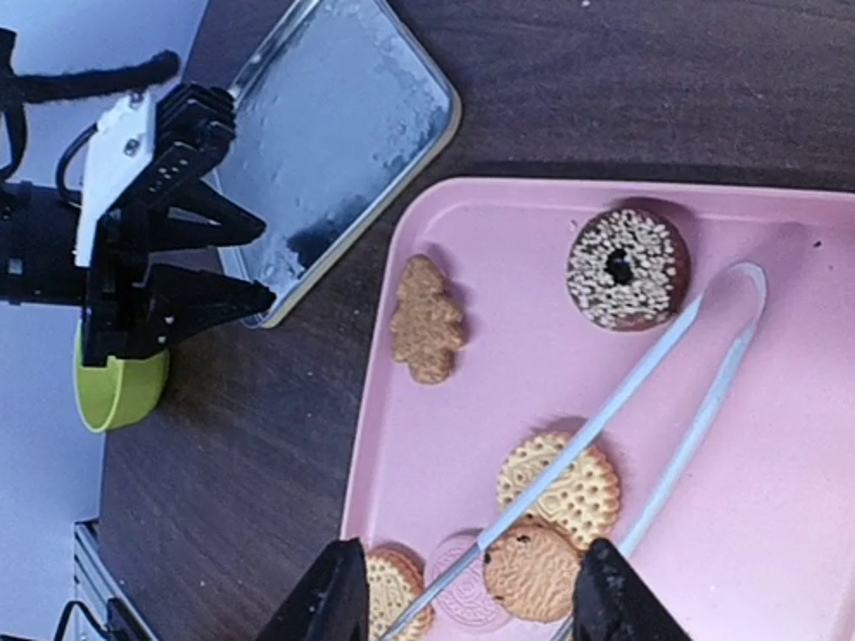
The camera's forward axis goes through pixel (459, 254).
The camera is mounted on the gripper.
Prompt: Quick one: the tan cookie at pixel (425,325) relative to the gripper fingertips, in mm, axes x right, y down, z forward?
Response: -16, -24, 156

